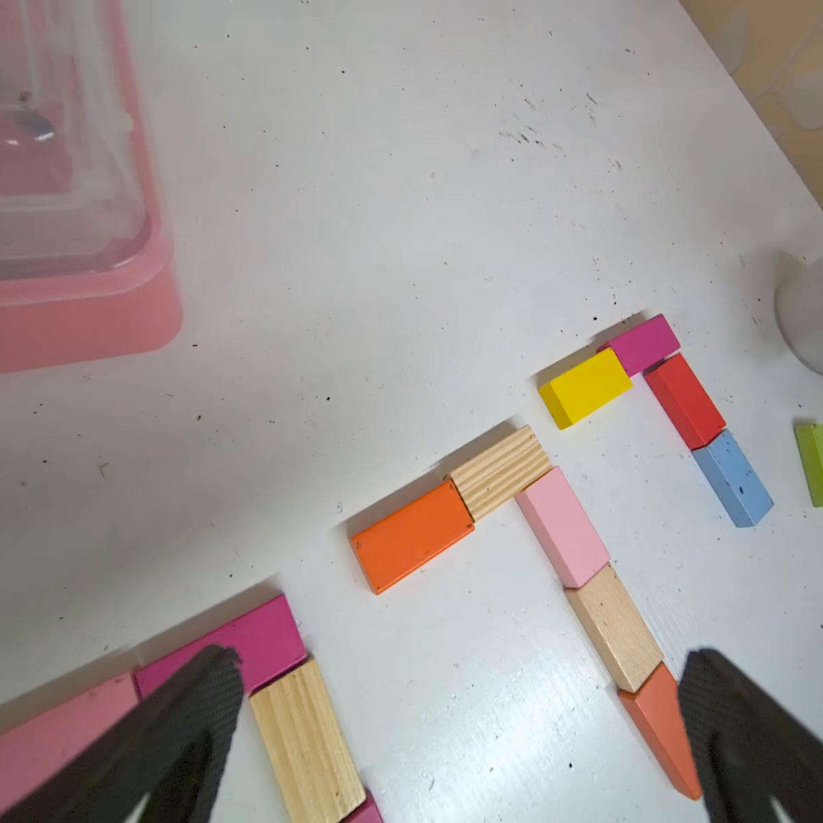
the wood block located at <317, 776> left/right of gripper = left
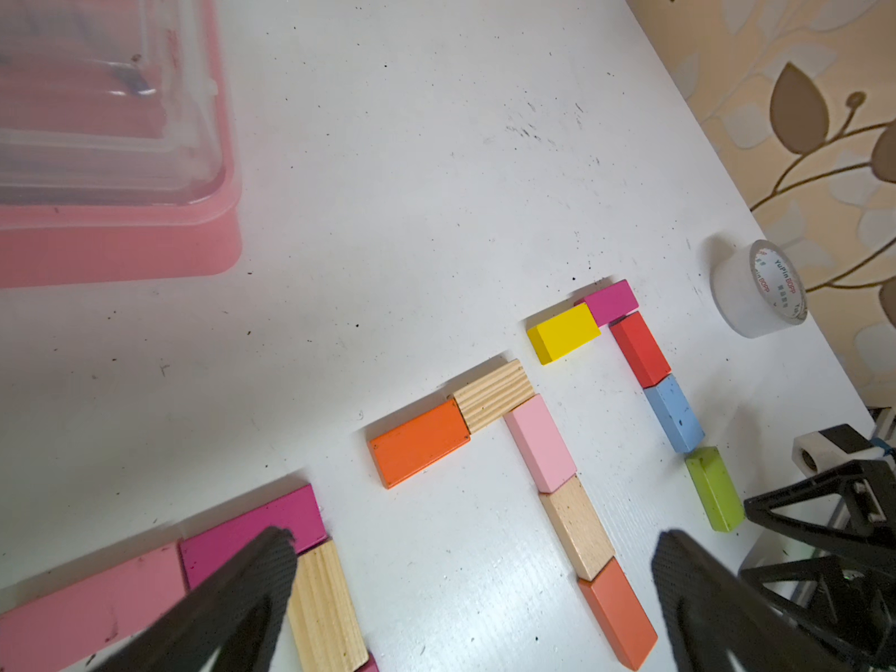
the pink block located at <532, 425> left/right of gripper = right
